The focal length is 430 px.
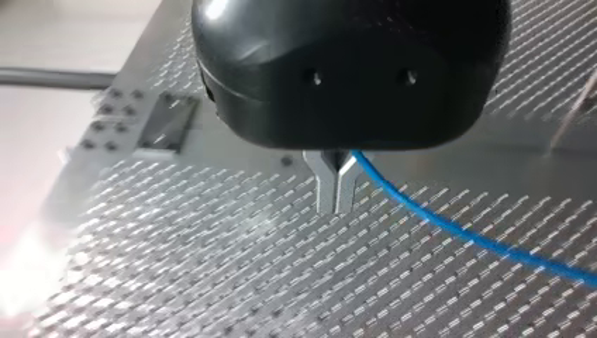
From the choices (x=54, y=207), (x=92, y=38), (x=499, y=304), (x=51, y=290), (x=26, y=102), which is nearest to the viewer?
(x=499, y=304)

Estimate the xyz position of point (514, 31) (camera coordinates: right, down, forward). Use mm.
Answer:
(297, -212, 605)

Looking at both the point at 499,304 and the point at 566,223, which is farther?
the point at 566,223

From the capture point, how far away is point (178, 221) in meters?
0.444

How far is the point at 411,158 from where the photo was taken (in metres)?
0.476

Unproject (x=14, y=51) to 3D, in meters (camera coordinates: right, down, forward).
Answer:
(-1.155, -0.524, 1.710)

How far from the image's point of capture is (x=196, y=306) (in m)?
0.389

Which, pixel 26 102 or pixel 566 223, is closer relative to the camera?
pixel 566 223

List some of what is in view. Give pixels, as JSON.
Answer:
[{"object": "blue cable", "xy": [456, 228]}]

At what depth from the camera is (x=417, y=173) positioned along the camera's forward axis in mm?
462

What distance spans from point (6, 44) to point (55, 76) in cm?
144.3

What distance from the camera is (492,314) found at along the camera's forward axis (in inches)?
14.51

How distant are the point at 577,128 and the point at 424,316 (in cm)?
29.7

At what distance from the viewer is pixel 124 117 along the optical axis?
539 mm

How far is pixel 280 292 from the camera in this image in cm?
39.2

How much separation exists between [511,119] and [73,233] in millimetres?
501

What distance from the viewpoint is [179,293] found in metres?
0.397

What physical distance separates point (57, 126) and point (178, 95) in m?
0.900
